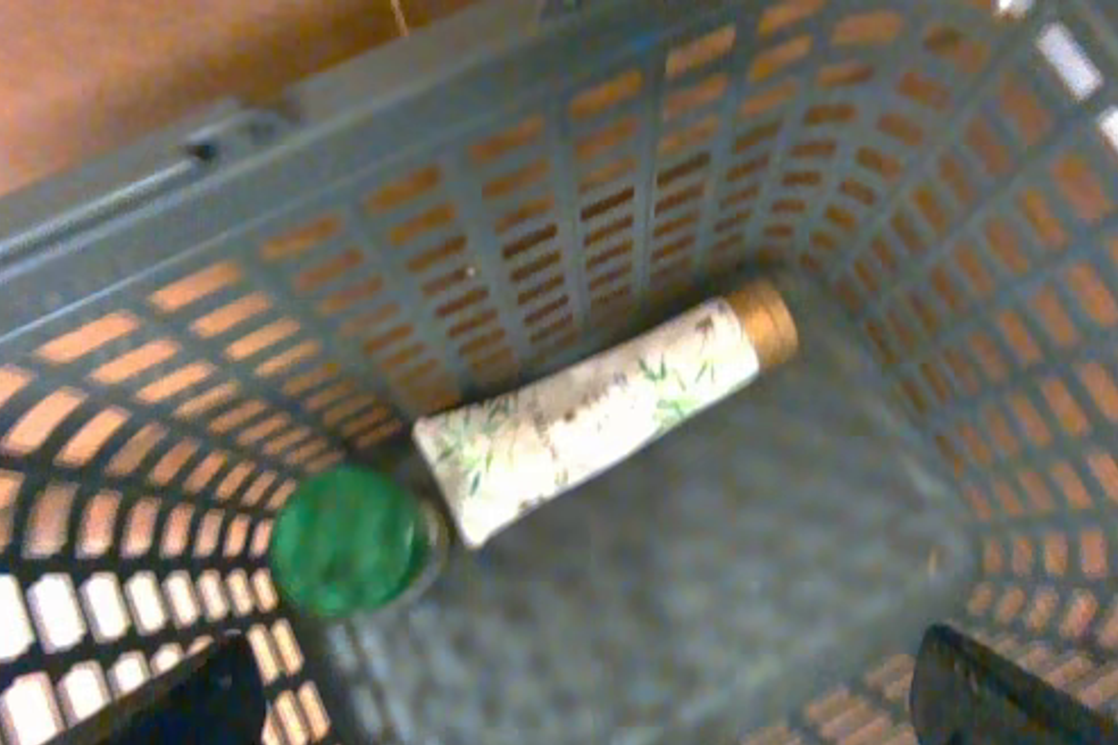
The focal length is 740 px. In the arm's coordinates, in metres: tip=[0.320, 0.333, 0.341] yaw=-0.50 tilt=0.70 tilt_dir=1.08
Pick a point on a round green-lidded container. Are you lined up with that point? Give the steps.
Round green-lidded container: pixel (360, 534)
Going straight down, the gripper lands at: (591, 610)
Offset right in the image ≈ -0.104 m
Offset up in the image ≈ 0.033 m
Image right, in the arm's axes = (cos(yaw), sin(yaw)) = (cos(-0.50), sin(-0.50)) = (0.878, -0.479)
Image up, in the arm's axes = (-sin(yaw), cos(yaw)) = (0.479, 0.878)
Move = offset right × image right + offset up × image up = -0.104 × (0.878, -0.479) + 0.033 × (0.479, 0.878) = (-0.076, 0.079) m
New position = tip + move = (0.320, 0.333) + (-0.076, 0.079) = (0.244, 0.412) m
Distance to move = √((-0.076)² + 0.079²) = 0.110 m
Lined up (within 0.02 m)? 0.110 ≥ 0.02, so no
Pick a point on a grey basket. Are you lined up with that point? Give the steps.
Grey basket: pixel (1012, 178)
Going straight down, the gripper lands at: (591, 610)
Offset right in the image ≈ 0.157 m
Offset up in the image ≈ 0.162 m
Image right, in the arm's axes = (cos(yaw), sin(yaw)) = (cos(-0.50), sin(-0.50)) = (0.878, -0.479)
Image up, in the arm's axes = (-sin(yaw), cos(yaw)) = (0.479, 0.878)
Move = offset right × image right + offset up × image up = 0.157 × (0.878, -0.479) + 0.162 × (0.479, 0.878) = (0.215, 0.067) m
New position = tip + move = (0.320, 0.333) + (0.215, 0.067) = (0.535, 0.400) m
Distance to move = √(0.215² + 0.067²) = 0.225 m
Lined up (within 0.02 m)? 0.225 ≥ 0.02, so no
